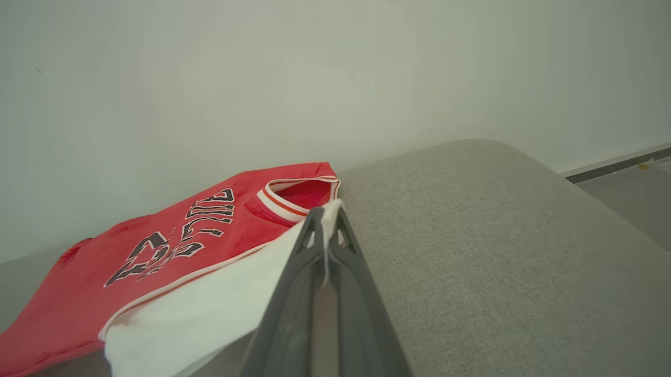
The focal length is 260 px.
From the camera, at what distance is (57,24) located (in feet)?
1.126

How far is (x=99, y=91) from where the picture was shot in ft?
1.325

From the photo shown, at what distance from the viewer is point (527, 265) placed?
0.228 metres

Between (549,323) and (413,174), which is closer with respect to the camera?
(549,323)

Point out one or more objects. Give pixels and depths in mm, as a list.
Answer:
- pale wall (209, 78): 420 mm

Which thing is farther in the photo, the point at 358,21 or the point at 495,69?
the point at 495,69

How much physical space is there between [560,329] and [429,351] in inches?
3.99

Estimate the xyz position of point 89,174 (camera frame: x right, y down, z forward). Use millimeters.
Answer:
(-480, -65, 482)

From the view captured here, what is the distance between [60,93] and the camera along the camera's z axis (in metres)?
0.396

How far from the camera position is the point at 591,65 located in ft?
1.590

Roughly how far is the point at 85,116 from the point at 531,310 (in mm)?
673

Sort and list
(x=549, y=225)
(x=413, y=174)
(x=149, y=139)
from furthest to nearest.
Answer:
(x=149, y=139) → (x=413, y=174) → (x=549, y=225)

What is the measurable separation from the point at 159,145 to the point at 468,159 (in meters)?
0.539

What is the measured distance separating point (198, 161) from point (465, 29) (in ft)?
1.777

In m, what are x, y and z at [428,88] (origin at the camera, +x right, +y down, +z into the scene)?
(0.175, -0.226, 0.479)

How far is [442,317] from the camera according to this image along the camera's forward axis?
204 millimetres

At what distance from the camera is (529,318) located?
0.194 metres

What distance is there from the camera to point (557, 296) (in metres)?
0.203
